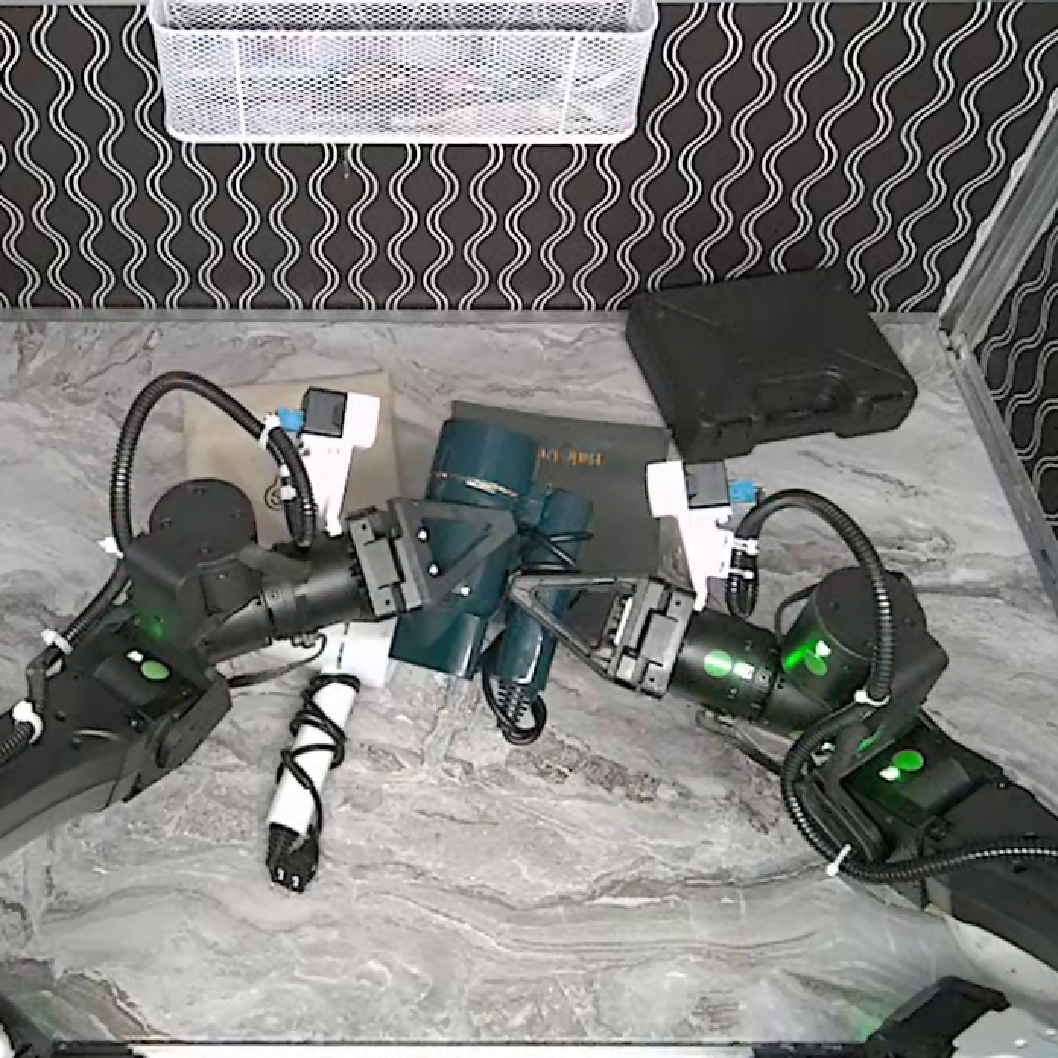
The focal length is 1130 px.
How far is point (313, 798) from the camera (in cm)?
86.9
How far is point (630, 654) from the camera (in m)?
0.64
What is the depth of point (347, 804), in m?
0.90
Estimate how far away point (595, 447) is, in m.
1.10
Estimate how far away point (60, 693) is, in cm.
59.1
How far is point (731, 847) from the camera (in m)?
0.88
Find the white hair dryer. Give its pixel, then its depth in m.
(292, 842), 0.860 m
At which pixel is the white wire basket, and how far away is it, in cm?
(221, 72), 88.6 cm
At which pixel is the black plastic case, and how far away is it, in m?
(751, 359), 1.118 m
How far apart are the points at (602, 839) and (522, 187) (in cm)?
62.8
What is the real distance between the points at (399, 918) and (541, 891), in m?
0.11
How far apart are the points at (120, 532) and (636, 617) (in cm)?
29.3
